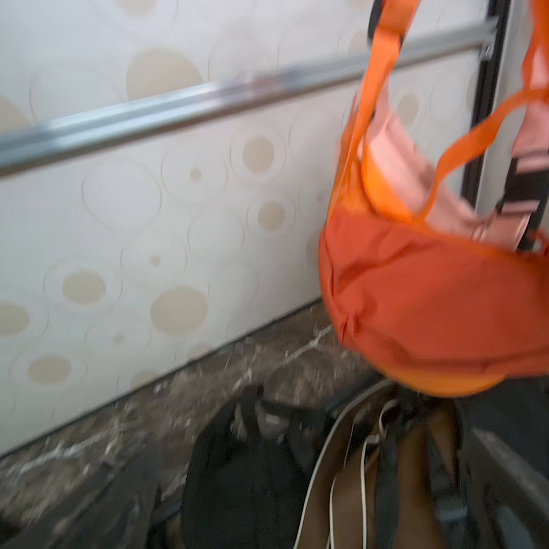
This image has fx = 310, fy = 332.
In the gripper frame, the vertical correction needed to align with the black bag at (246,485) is 31.7 cm down.
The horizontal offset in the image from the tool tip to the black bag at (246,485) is 8.8 cm to the left.
